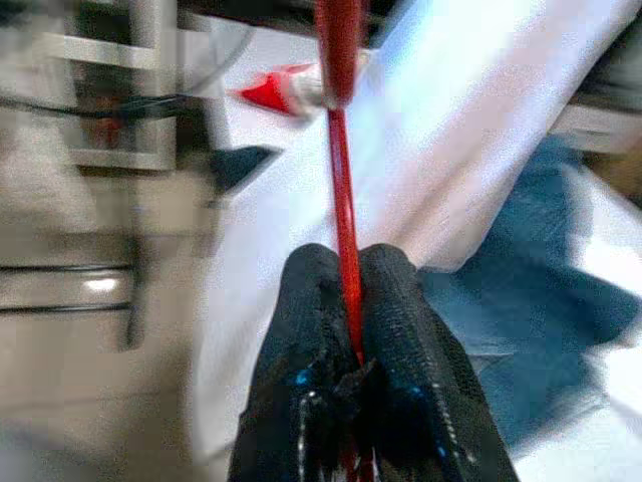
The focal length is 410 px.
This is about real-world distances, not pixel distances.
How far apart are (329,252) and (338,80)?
0.117 ft

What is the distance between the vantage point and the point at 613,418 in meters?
0.351

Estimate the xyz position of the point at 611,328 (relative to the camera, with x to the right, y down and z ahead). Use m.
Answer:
(0.236, 0.073, 0.328)

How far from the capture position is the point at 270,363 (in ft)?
0.205

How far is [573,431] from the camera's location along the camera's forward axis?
1.096 ft

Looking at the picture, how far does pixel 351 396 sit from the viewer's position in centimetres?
6.1

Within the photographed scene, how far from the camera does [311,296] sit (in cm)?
7.1

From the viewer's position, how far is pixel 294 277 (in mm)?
80

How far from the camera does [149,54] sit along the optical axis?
944 millimetres

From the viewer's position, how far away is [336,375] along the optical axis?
2.36 inches

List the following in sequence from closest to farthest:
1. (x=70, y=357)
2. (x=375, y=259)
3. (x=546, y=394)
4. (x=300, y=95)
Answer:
(x=375, y=259) → (x=546, y=394) → (x=300, y=95) → (x=70, y=357)

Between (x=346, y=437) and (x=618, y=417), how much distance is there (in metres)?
0.407

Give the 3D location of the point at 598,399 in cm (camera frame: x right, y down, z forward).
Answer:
(24.8, 14.4, 36.2)

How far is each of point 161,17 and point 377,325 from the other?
3.367 feet

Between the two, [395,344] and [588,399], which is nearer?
[395,344]

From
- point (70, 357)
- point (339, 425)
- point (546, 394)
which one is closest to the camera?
point (339, 425)

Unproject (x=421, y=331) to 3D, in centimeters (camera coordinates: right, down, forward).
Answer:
(1.6, 1.5, 6.3)

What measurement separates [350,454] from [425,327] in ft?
0.074

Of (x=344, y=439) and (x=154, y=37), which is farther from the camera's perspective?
(x=154, y=37)

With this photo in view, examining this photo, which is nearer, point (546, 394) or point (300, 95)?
point (546, 394)

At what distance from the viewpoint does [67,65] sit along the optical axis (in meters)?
0.954

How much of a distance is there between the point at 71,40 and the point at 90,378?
29.20 inches

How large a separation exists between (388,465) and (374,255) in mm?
38
